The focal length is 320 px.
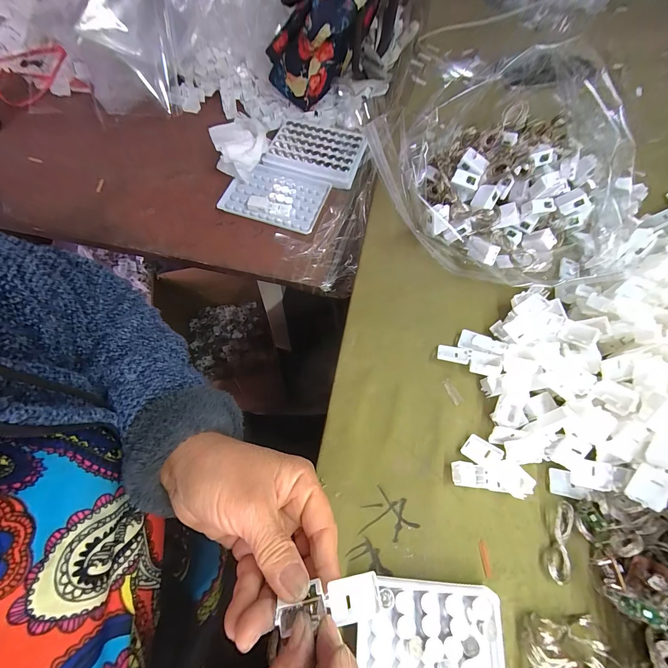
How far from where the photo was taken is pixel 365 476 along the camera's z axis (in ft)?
0.851

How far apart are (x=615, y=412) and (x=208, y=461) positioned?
0.971ft

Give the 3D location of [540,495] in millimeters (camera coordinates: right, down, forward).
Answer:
(165, 130, 257)

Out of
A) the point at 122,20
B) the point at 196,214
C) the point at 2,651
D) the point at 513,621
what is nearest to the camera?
the point at 2,651

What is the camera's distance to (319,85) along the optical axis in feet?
1.507

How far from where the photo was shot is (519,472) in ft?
0.837

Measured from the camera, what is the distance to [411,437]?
0.896ft

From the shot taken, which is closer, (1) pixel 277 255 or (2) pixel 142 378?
(2) pixel 142 378

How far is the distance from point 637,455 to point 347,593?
0.745 feet

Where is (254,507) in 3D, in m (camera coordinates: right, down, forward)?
(-0.046, 0.100, 0.186)

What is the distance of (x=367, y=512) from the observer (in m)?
0.249

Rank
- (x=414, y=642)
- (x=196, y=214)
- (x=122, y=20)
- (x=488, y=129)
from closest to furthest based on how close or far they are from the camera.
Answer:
(x=414, y=642)
(x=488, y=129)
(x=196, y=214)
(x=122, y=20)

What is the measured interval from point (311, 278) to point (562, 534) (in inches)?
13.01

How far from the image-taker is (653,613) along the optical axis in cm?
19.9

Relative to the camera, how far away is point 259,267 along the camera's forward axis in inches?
15.00

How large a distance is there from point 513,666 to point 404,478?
0.435ft

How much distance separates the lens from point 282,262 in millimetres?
385

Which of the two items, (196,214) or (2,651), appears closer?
(2,651)

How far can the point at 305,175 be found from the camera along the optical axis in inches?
16.89

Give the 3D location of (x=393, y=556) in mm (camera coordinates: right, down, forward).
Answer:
(44, 166, 239)

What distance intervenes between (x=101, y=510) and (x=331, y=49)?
1.791 ft

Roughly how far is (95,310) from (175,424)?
0.474 feet

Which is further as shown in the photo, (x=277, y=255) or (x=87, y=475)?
(x=277, y=255)
